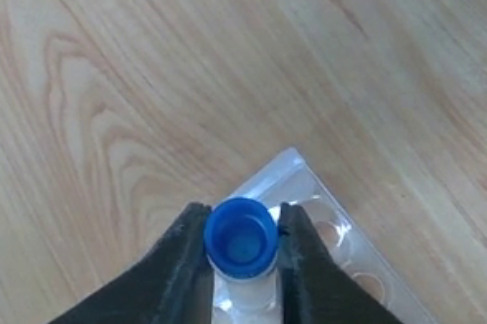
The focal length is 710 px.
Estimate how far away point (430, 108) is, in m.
0.209
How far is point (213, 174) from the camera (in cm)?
21.4
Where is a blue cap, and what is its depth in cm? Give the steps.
Location: (240, 228)
Edges: (241, 197), (241, 278)
Apparent size = 278 - 197 = 81 px
Actual size ≈ 1.4 cm
Distance = focal length * actual size / apparent size = 710 * 1.4 / 81 = 12.3 cm
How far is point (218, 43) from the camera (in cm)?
22.4
